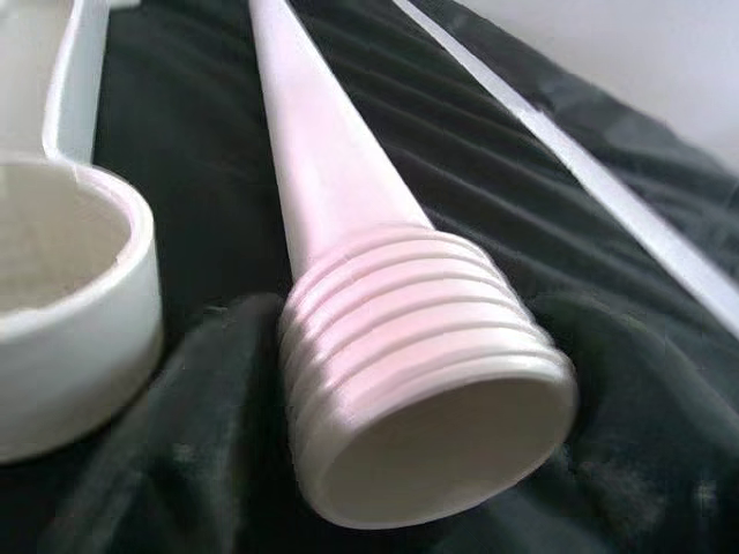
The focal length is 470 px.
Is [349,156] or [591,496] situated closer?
[591,496]

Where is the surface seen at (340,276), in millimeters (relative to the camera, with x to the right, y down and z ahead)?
(-5, 1, 79)

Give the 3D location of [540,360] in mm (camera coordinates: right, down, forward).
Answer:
(25, 13, 69)

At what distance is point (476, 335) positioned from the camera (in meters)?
0.067

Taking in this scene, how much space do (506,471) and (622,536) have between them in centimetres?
2.0

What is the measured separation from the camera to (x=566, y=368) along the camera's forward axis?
71mm

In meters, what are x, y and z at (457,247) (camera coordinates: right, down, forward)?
(0.016, -0.004, 0.086)

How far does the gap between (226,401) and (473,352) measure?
1.35 inches

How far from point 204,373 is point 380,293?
28 millimetres

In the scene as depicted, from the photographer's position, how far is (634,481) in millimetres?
63

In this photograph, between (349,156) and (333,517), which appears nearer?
(333,517)

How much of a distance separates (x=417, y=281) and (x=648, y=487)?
0.042m

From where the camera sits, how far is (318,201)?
11.9 centimetres

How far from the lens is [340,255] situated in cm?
8.5

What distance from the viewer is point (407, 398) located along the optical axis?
0.198ft

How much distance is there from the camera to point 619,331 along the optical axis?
0.071m

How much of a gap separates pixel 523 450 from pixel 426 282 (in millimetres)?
33

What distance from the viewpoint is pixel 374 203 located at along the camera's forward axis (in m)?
0.111

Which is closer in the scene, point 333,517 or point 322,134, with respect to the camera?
point 333,517

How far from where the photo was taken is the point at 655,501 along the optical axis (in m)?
0.061
